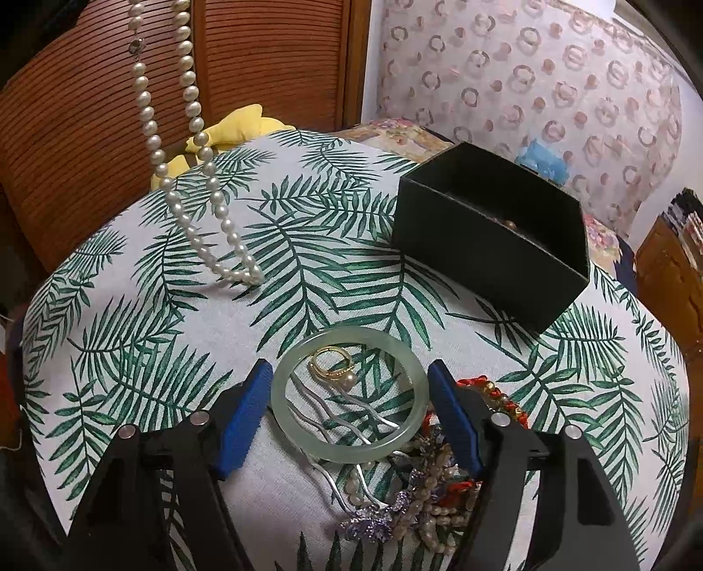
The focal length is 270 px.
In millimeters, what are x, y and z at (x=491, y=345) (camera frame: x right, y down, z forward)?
(86, 29, 146)

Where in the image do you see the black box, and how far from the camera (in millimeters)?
(492,237), 134 millimeters

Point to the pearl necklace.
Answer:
[207,153]

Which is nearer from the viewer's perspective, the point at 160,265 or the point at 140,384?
the point at 140,384

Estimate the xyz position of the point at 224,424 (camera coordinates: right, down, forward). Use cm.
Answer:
(-4.0, 4.0, 7.2)

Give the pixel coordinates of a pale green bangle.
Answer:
(349, 391)

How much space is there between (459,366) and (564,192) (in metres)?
0.190

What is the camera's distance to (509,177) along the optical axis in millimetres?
201

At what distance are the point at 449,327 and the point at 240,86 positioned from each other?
99.9 centimetres

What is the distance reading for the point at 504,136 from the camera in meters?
1.422

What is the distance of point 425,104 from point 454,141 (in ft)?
1.187

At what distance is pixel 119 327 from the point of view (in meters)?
0.139

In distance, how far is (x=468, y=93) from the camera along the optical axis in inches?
53.67

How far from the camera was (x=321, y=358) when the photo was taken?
0.455 feet

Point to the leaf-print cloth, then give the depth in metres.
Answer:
(132, 334), 0.137 metres

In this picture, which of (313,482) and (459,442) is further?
(313,482)

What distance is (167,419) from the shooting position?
109 mm

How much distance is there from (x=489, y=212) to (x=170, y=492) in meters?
0.321

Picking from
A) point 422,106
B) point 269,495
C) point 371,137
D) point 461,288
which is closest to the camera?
point 269,495

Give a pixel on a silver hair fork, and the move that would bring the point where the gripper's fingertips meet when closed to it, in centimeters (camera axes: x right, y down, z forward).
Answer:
(337, 419), offset (-0.7, 2.2, -1.0)

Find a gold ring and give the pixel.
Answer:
(330, 363)

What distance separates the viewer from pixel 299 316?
0.506 ft

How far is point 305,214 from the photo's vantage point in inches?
8.48
